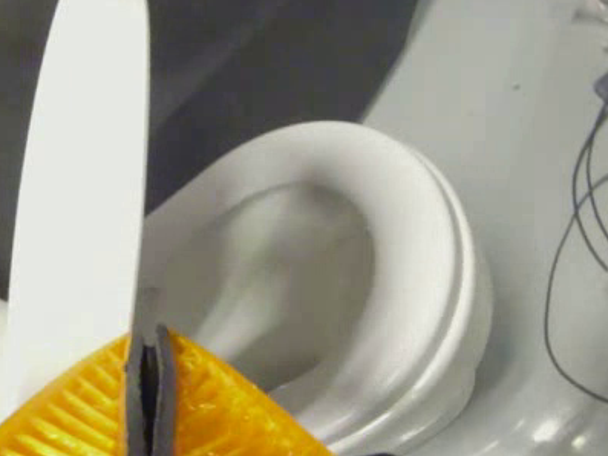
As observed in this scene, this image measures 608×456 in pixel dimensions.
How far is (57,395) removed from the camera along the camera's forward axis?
0.10m

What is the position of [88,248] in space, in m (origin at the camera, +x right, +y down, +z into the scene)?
(-0.060, 0.008, 0.132)

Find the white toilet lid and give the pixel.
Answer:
(81, 175)

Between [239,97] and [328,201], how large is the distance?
420 millimetres

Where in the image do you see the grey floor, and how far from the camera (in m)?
[512,35], 0.812 m

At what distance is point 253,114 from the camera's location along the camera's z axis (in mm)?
776

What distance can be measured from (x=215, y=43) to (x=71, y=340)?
2.116 ft

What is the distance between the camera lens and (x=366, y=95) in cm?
90.1

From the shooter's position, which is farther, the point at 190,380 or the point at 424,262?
the point at 424,262

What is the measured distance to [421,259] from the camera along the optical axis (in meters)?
0.29

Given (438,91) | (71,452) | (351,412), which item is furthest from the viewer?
(438,91)

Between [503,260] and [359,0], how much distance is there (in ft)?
1.75

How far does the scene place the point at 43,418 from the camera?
9.3cm

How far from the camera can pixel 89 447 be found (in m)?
0.09

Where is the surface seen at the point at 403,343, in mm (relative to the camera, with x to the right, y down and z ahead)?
(58, 73, 270)

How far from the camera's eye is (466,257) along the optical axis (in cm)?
28.5

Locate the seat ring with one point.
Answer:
(402, 268)

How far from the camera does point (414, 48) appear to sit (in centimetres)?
94.6

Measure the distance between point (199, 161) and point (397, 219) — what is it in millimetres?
520

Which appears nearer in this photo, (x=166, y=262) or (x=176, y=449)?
(x=176, y=449)

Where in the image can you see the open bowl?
(273,289)
